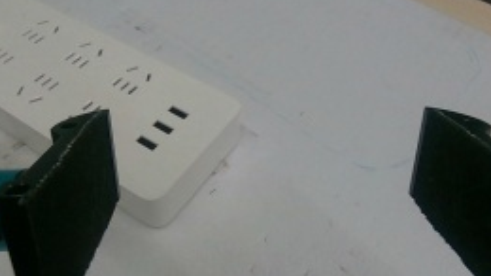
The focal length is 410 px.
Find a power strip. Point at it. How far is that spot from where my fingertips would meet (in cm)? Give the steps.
Where the fingertips would meet: at (264, 180), depth ~ 11.2 cm
Power strip: at (36, 69), depth ~ 25.9 cm
Forward = object depth - fingertip depth = 25.9 - 11.2 = 14.7 cm
Right of the fingertips ~ -13.2 cm
Down from the fingertips ~ -6.2 cm
Total distance = sqrt(forward**2 + right**2 + down**2) = sqrt(14.7**2 + (-13.2)**2 + (-6.2)**2) = 20.7 cm
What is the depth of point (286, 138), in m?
0.270
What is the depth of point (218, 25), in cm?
34.2
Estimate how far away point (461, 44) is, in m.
0.339
